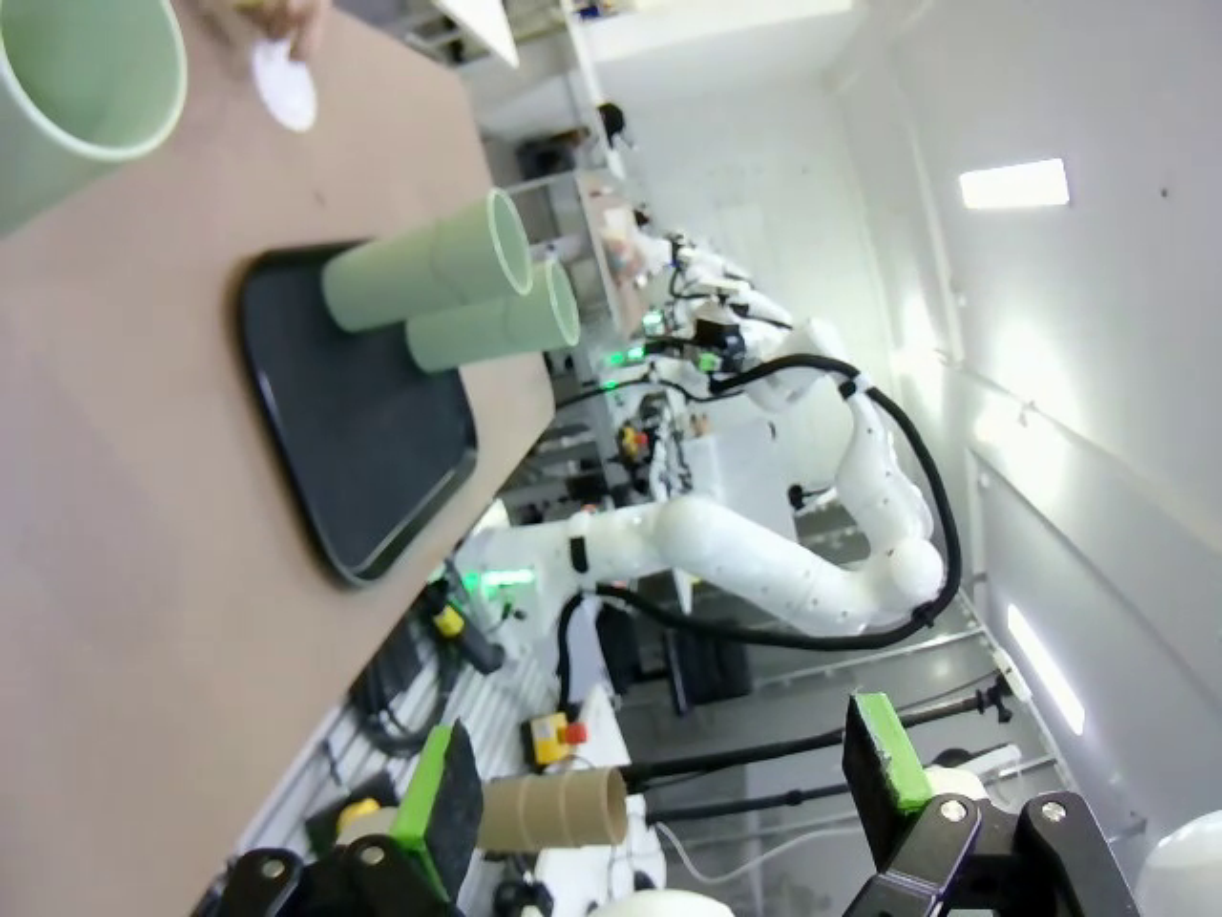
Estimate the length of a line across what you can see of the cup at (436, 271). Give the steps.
Actual size ≈ 17.6 cm
Endpoints: (333, 316), (525, 234)
Size in the image = √((525 − 333)² + (316 − 234)²) = 209 px
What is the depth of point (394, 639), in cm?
77.9
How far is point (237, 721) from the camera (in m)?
0.346
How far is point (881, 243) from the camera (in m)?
4.333
